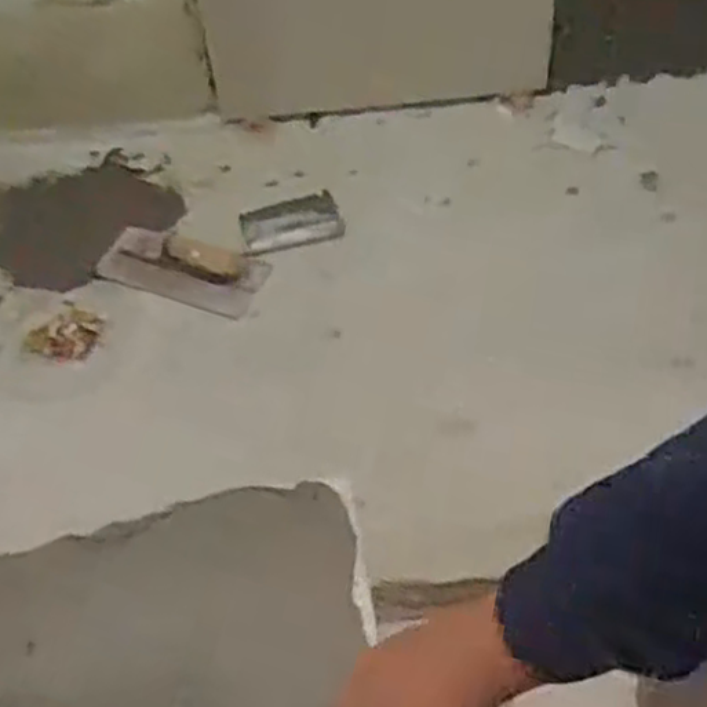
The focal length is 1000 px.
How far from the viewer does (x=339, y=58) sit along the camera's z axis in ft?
5.938

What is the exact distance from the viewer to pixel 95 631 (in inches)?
31.54

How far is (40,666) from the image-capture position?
0.794 m

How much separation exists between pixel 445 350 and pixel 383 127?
1.363 feet

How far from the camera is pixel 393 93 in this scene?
6.244 ft

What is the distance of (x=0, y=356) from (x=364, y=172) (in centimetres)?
65.9

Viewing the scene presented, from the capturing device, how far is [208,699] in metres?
0.771

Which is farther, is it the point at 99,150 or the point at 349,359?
the point at 99,150

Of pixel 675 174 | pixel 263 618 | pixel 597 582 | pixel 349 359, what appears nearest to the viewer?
pixel 597 582

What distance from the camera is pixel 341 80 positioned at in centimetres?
185.0

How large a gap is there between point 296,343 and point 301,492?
2.324 feet

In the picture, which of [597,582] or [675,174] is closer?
[597,582]

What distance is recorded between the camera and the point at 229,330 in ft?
5.045

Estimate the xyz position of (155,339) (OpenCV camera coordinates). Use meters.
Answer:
(-0.307, -0.022, 1.545)

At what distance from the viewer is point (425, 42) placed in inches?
67.31

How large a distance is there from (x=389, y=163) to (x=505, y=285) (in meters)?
0.301

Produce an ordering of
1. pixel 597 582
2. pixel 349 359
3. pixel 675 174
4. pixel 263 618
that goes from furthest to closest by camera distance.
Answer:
pixel 675 174 > pixel 349 359 > pixel 263 618 > pixel 597 582

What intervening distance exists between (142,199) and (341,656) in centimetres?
119.1

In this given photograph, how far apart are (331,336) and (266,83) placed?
598 millimetres

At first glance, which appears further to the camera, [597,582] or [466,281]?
[466,281]

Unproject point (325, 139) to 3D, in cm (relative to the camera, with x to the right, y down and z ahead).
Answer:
(-4.7, -36.3, 167.4)

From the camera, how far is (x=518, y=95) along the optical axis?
1.785 m

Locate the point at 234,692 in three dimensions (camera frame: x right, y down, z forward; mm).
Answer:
(-89, 253, 772)
